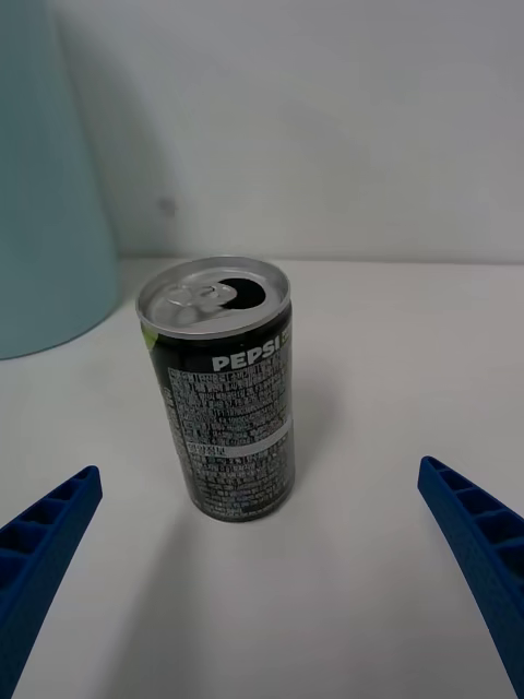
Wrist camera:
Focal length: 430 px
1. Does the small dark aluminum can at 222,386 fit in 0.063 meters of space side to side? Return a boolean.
True
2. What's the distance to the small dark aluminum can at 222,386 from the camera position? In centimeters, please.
Estimated at 13.9 centimeters.
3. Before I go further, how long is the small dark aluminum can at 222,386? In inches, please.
Probably 4.4 inches.
